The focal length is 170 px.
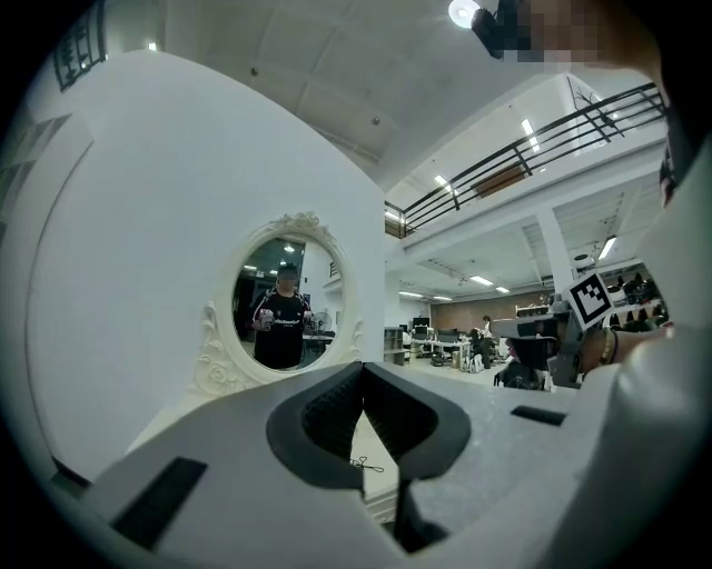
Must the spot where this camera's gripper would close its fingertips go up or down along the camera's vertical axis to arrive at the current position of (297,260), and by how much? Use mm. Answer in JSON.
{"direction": "up", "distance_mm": 141}

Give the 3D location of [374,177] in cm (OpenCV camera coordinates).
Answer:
(48.1, -324.0, 470.0)

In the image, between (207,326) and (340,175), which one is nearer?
(207,326)

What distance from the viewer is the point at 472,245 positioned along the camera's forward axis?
8.219 feet

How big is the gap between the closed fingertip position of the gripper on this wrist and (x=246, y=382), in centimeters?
60.9

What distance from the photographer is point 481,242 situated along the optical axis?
2.384 metres

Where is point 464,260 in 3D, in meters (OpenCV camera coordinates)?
(2.381, -0.468, 3.402)

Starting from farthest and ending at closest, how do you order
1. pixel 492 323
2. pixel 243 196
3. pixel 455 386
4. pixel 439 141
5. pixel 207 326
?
pixel 439 141
pixel 243 196
pixel 207 326
pixel 492 323
pixel 455 386

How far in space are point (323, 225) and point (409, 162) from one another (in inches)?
167.09

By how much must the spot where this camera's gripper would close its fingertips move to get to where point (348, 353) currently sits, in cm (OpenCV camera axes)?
(-5.1, 25.8, 56.9)

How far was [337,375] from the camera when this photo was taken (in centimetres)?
8.7

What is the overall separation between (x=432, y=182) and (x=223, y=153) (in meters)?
5.742

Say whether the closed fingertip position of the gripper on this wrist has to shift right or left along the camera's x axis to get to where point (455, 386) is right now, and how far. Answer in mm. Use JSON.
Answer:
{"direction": "right", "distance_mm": 38}

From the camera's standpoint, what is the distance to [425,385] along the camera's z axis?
7.1 centimetres

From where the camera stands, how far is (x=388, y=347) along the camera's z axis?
11.974 ft

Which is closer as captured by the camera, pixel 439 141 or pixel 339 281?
pixel 339 281

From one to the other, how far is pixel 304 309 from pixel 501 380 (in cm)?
199.3

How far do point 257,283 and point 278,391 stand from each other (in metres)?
0.622

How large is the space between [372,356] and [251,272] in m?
0.655

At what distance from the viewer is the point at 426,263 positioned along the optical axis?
353.3cm

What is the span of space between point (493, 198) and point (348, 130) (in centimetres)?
393.3

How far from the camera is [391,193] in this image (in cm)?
475.4

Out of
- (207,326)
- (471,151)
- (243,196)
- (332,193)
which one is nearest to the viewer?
(207,326)

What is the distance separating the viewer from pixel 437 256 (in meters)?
3.135

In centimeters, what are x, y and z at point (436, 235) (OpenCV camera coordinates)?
(133.8, -79.8, 267.6)

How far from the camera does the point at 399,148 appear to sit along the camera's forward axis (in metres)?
3.660

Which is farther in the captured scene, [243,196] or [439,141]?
[439,141]
